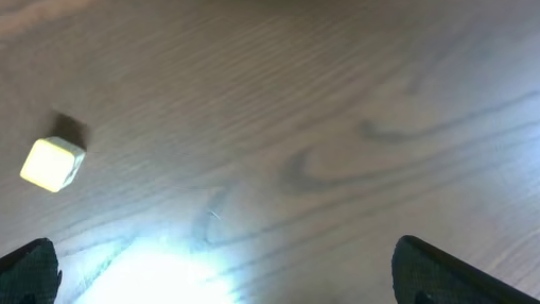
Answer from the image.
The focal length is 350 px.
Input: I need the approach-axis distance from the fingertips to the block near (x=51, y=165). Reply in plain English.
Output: Roughly 145 millimeters.
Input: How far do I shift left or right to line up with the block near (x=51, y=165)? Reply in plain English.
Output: Something like 123 millimeters to the left.
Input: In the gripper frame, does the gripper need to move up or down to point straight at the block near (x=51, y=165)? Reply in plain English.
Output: It's down in the gripper's frame.
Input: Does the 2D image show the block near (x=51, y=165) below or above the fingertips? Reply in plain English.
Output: In the 2D image, the block near (x=51, y=165) is above the fingertips.
